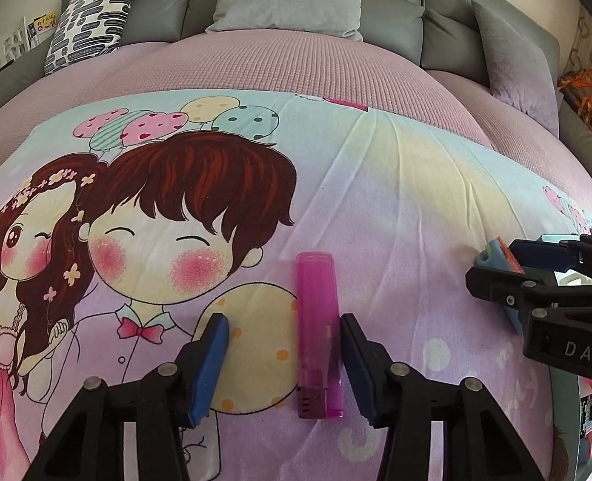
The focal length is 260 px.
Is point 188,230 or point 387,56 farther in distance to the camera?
point 387,56

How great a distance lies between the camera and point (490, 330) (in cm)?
12.5

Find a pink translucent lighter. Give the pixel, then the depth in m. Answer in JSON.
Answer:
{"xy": [315, 300], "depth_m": 0.121}

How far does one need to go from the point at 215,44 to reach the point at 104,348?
1.815 ft

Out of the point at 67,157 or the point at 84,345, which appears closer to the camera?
the point at 84,345

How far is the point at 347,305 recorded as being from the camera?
125 mm

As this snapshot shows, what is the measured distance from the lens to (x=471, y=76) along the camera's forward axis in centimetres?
59.2

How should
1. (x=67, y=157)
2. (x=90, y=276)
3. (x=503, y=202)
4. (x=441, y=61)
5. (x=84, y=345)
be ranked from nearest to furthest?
(x=84, y=345) < (x=90, y=276) < (x=67, y=157) < (x=503, y=202) < (x=441, y=61)

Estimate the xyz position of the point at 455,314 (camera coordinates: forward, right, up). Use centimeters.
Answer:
(12.9, 9.4, -4.2)

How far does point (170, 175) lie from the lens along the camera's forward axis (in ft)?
0.516

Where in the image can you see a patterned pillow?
[90,15]

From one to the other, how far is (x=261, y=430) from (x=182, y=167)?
0.164m

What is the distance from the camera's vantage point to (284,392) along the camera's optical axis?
9.9 centimetres

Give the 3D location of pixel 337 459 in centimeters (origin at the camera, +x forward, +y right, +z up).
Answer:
(8.2, 2.0, -9.3)

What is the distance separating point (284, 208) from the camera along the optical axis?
0.152 metres

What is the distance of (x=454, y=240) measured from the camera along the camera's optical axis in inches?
6.24

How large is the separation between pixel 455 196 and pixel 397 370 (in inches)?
6.59

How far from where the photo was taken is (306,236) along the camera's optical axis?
0.472ft

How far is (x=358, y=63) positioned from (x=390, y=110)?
0.174m
